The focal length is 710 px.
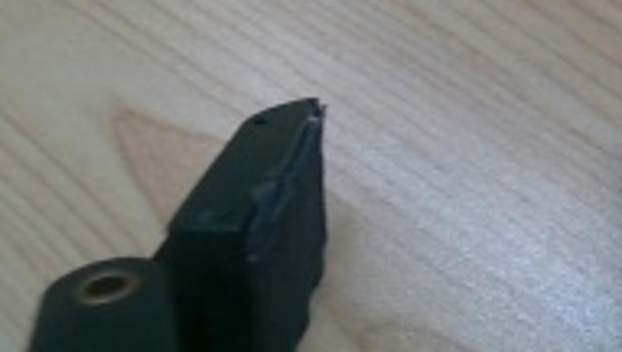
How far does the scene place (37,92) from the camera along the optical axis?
0.14m

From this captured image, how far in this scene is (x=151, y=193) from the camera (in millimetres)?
122

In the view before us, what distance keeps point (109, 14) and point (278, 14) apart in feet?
0.11

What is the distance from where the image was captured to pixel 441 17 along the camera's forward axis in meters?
0.13

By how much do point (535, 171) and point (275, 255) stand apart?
5.6 cm

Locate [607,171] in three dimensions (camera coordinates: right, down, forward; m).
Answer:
(0.048, -0.001, 0.108)

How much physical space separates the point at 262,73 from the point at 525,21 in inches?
1.91

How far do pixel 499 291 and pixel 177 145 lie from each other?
5.9 centimetres

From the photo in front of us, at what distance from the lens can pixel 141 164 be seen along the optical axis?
0.12 meters

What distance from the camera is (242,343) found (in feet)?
0.23

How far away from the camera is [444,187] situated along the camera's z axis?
11.3 cm

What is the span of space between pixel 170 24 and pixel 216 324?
80 millimetres

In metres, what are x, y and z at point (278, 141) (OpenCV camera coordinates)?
(-0.003, -0.004, 0.084)

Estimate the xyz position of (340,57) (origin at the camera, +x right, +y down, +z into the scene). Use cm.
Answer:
(0.5, -2.1, 12.7)

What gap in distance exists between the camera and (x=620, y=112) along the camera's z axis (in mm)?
112

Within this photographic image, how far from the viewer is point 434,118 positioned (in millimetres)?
118

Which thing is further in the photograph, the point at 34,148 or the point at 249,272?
the point at 34,148

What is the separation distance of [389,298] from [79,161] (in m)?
0.06

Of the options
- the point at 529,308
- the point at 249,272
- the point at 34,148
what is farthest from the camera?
the point at 34,148

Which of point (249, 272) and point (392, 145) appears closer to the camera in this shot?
point (249, 272)

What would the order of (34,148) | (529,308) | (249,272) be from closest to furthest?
(249,272), (529,308), (34,148)

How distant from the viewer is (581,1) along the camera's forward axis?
0.12 m

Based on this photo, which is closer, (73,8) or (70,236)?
(70,236)
